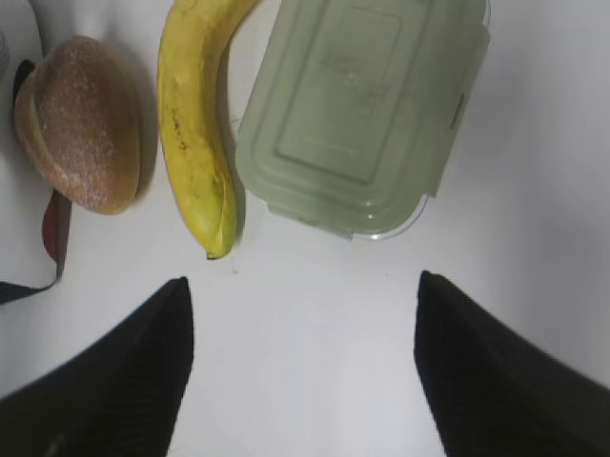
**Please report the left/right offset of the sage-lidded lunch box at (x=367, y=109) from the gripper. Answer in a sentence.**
To line the gripper up with the sage-lidded lunch box, it needs to move 34 mm to the right.

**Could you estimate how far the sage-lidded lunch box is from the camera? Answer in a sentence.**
Measured from the camera, the sage-lidded lunch box is 227 mm away.

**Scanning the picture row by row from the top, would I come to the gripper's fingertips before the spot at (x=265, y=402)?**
Yes.

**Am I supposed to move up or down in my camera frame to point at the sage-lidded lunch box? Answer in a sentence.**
For the jaws to point directly at the sage-lidded lunch box, the camera frame direction is up.

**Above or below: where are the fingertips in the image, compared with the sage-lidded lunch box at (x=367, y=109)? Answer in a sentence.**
In the image, the fingertips are below the sage-lidded lunch box at (x=367, y=109).

